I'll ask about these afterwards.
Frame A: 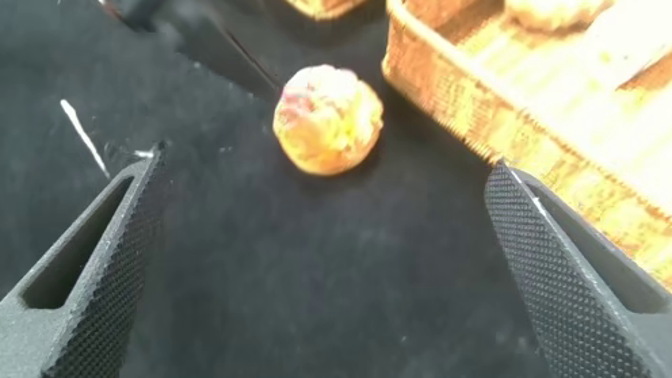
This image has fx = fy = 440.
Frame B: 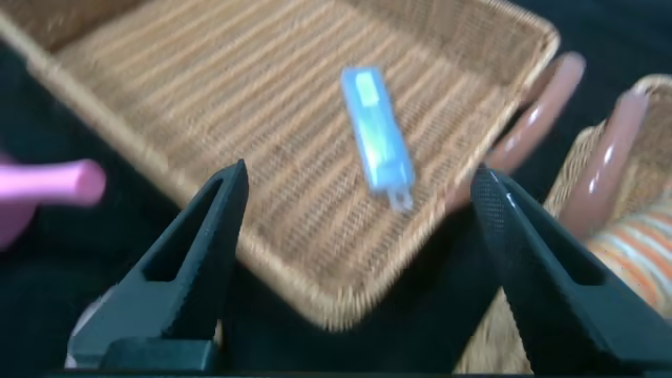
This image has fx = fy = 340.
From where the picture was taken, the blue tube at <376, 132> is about 0.271 m away.
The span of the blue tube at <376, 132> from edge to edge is 0.036 m.
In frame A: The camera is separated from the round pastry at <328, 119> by 0.299 m.
